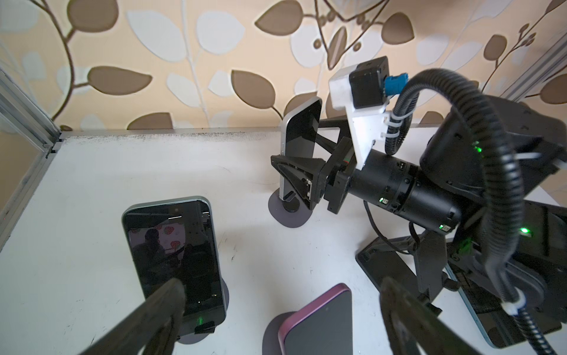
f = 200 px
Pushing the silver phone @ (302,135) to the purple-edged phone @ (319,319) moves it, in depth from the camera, closer
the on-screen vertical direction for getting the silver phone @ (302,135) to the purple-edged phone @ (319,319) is down
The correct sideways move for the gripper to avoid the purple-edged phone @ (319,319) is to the left.
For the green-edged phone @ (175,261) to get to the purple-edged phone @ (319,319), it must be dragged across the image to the right.
